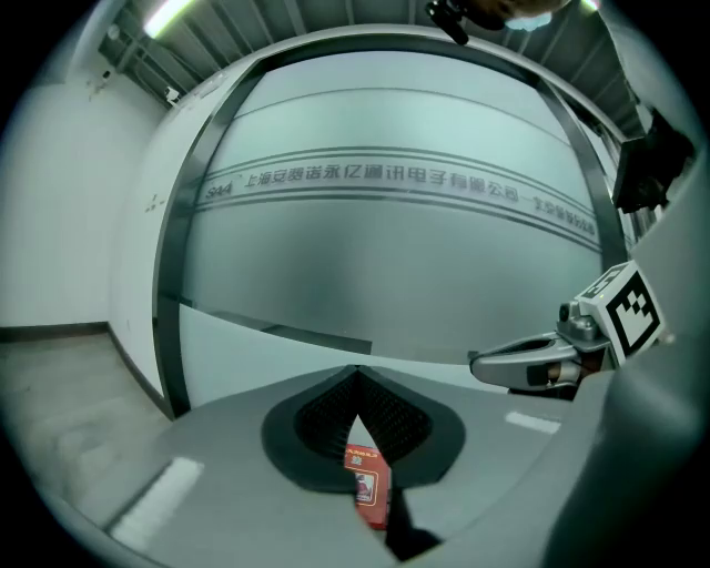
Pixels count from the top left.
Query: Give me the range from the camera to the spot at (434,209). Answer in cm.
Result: 37.3
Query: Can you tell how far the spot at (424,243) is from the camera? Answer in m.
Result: 0.375
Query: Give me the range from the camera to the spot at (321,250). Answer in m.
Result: 0.411
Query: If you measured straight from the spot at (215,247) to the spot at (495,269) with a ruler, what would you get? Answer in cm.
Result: 83.5
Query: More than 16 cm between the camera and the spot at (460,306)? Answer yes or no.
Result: yes
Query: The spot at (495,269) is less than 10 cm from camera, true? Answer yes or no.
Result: no
